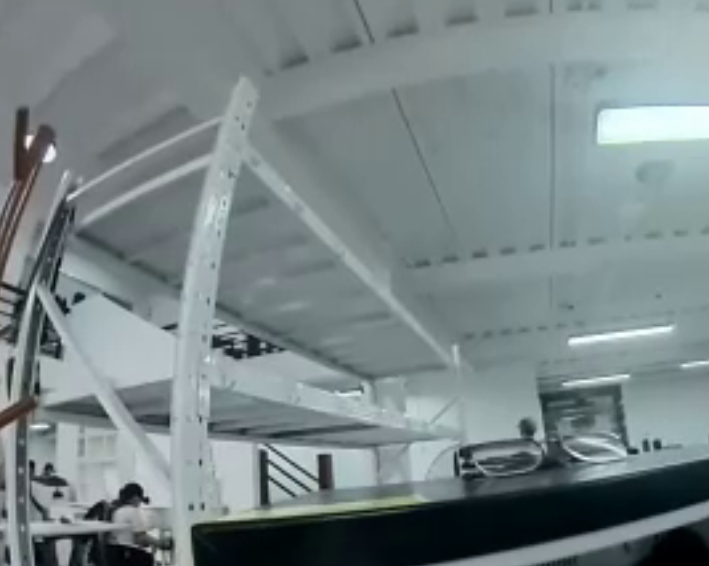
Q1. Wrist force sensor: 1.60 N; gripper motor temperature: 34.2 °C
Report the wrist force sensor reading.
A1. The wrist force sensor reads 1.60 N.

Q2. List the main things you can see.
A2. There is a white shelving rack, a pair of eyeglasses on a dark surface, ceiling lights, and people in the background.

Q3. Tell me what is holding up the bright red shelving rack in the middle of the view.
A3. The rack is white, not red; upright posts hold it up.

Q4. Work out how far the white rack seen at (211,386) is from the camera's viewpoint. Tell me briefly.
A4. Around 0.63 m.

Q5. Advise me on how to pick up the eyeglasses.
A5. Grip them gently by the frame and avoid touching or squeezing the lenses.

